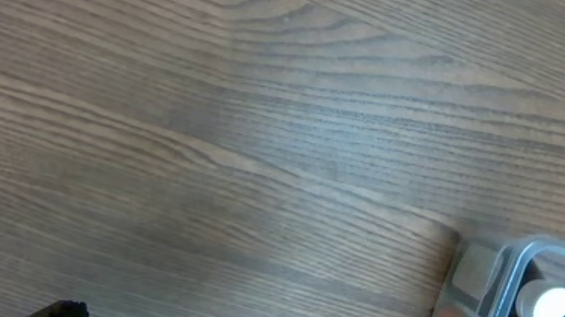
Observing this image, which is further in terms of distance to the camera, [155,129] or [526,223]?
[526,223]

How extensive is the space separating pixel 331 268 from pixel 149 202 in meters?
0.141

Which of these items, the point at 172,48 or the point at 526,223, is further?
the point at 526,223

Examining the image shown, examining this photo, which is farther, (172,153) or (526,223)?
(526,223)

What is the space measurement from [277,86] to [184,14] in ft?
0.273

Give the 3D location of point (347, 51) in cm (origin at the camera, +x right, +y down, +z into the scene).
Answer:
(4.9, -8.0, 36.3)

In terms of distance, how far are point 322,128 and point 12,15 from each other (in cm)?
22.6

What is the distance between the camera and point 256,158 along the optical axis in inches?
14.17

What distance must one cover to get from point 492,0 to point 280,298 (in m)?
0.283

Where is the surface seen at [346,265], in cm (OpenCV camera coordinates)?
(4.9, 8.1, 36.7)

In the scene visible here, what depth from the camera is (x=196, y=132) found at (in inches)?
14.01

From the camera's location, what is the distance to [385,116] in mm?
367

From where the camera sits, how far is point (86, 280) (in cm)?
35.3

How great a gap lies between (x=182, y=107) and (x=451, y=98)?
203 millimetres

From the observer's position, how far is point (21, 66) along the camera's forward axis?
0.346 m

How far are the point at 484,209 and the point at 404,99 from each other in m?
0.108

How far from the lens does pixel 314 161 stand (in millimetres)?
363

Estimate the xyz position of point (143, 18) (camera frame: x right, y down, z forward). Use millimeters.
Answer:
(-97, -98, 351)

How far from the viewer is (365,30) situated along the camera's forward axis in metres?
0.364

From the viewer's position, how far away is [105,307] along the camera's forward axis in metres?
0.354

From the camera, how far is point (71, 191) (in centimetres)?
35.0
